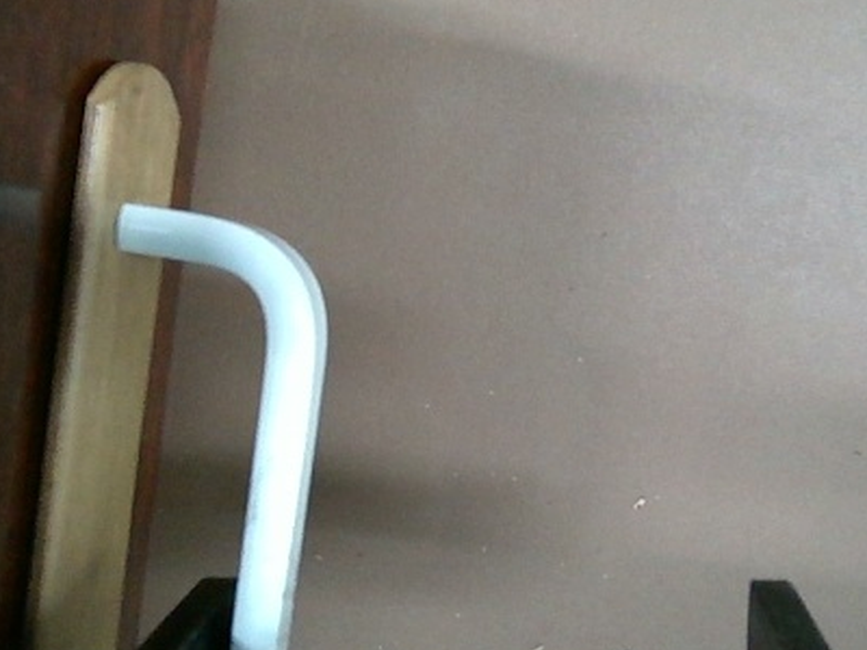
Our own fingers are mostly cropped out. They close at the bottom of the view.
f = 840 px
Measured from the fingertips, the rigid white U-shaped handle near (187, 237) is 9.4 centimetres away.
